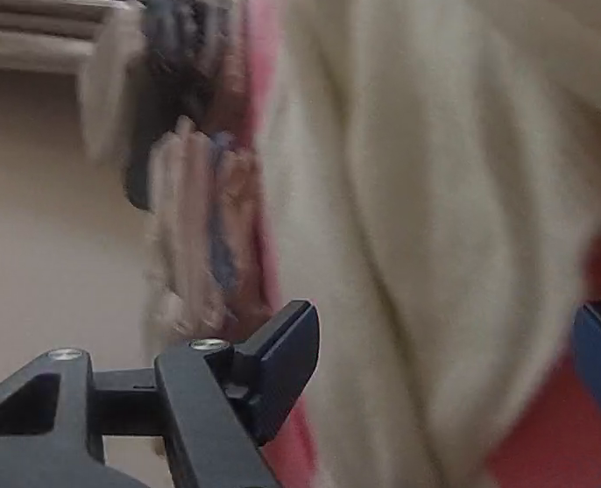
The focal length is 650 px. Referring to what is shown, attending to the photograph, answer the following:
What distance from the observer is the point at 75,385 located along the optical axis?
0.292ft

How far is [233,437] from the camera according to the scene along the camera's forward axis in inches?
3.07

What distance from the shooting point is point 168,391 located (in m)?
0.091

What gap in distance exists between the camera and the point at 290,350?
4.88 inches

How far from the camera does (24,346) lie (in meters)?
1.650

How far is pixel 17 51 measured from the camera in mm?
1835

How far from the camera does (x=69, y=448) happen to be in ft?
0.235

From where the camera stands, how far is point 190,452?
0.074 meters
